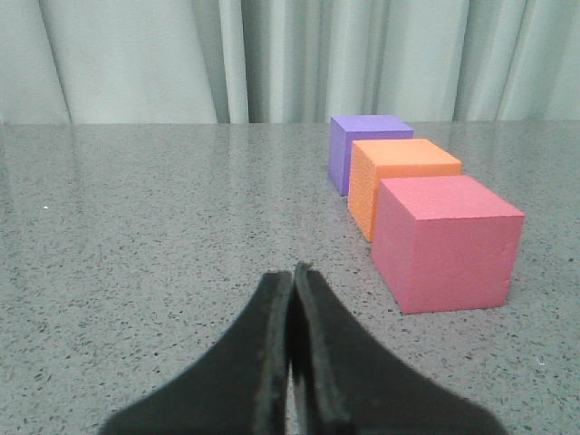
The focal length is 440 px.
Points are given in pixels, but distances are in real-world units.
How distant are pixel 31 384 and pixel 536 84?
28.34 inches

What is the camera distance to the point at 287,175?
1.460 feet

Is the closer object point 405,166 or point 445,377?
point 445,377

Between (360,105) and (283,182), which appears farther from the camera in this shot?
(360,105)

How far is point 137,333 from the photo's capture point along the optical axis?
0.751 feet

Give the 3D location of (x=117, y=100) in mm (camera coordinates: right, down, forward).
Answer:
(-234, -131, 604)

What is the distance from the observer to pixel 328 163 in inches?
17.85

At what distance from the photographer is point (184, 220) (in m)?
0.348

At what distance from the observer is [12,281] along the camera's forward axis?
26.9cm

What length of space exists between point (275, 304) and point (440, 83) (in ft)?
2.030

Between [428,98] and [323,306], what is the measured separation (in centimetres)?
61.7

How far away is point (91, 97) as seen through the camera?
0.600 meters

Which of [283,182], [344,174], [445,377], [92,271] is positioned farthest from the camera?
[283,182]

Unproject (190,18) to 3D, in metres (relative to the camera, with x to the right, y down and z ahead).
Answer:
(-0.128, -0.228, 0.571)

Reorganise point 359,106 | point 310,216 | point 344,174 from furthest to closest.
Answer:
point 359,106 → point 344,174 → point 310,216

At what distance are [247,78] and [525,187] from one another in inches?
15.04

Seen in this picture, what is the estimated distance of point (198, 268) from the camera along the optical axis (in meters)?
0.285

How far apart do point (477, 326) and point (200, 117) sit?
0.479 meters

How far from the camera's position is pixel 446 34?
0.619 metres

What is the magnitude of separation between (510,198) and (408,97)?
0.299 m

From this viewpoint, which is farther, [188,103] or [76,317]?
[188,103]

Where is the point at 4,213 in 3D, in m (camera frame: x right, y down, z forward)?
(-0.227, 0.013, 0.354)

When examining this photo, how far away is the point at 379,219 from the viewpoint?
279 millimetres
